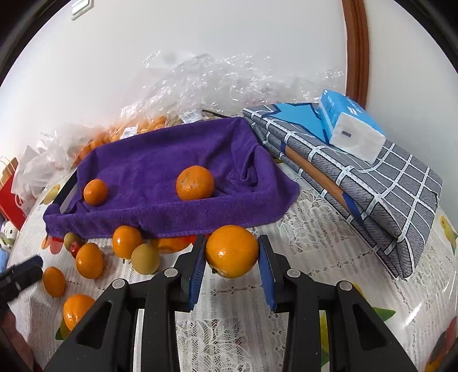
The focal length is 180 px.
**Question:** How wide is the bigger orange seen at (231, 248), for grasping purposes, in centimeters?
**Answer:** Around 3.2 cm across.

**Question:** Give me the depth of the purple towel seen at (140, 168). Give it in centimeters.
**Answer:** 25.6 cm.

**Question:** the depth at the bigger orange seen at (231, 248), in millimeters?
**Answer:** About 95 mm.

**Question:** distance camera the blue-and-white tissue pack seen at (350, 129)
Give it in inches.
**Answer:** The depth is 7.5 in.

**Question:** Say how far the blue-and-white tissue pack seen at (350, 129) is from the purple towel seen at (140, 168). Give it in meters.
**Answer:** That's roughly 0.320 m.

